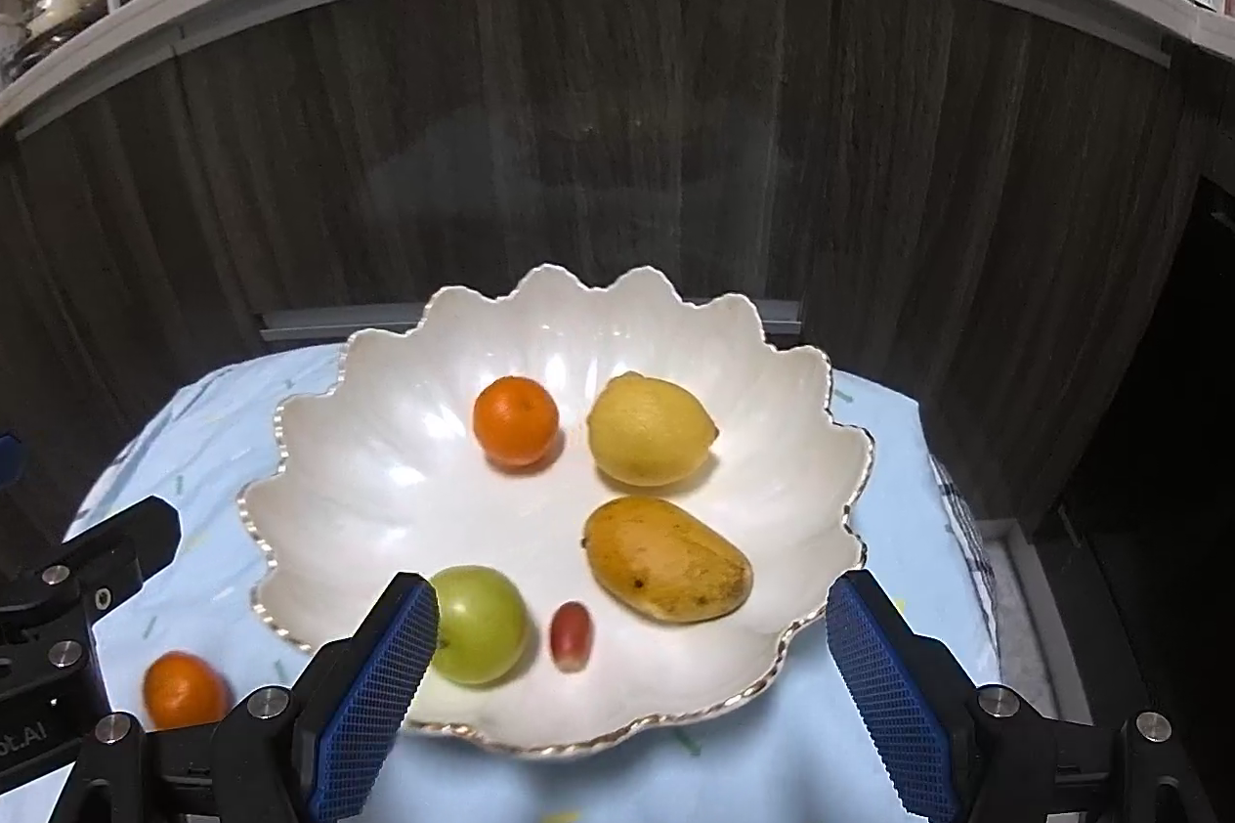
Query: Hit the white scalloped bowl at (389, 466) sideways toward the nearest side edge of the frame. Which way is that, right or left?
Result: left
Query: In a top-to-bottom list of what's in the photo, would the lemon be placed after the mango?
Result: no
